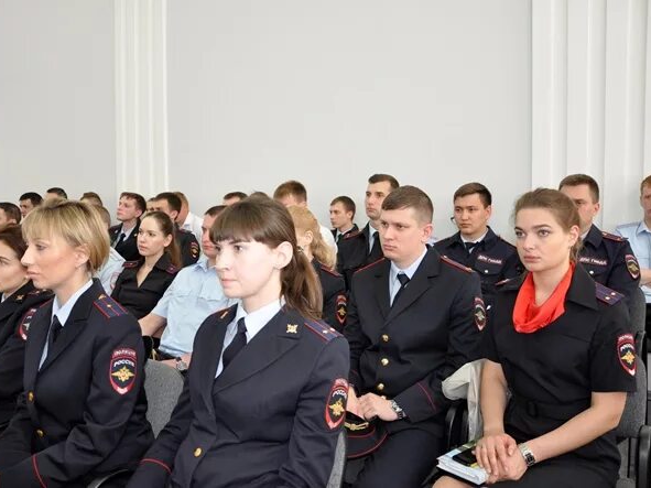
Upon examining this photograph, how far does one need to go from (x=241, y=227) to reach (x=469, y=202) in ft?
8.75

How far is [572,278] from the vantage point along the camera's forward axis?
2.02 m

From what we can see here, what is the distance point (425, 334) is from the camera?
2.44 m

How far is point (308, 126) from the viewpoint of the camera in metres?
5.63

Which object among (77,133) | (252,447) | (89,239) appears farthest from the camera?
(77,133)

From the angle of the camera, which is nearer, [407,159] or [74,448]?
[74,448]

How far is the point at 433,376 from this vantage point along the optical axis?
7.94ft

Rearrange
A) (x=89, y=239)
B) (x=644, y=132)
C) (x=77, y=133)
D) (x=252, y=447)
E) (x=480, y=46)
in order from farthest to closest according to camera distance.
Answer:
(x=77, y=133) → (x=480, y=46) → (x=644, y=132) → (x=89, y=239) → (x=252, y=447)

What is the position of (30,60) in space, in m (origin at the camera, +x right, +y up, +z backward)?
(-3.43, 2.14, -7.40)

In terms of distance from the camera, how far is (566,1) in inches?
167

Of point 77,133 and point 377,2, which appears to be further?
point 77,133

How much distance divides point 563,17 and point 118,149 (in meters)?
4.51

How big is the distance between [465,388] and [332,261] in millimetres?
1380

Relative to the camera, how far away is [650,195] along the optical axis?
3779mm

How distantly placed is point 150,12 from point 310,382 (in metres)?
5.69

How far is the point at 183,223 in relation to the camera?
5.94 metres

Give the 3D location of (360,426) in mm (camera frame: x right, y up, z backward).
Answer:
(130, -676, -2367)

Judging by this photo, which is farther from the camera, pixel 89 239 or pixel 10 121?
pixel 10 121

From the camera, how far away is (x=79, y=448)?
5.85 ft

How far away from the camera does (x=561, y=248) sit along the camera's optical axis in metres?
2.02

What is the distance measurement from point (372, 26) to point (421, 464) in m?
3.91

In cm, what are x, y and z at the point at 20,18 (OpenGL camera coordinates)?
(-356, 263, -744)

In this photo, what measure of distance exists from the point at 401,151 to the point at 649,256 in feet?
6.56
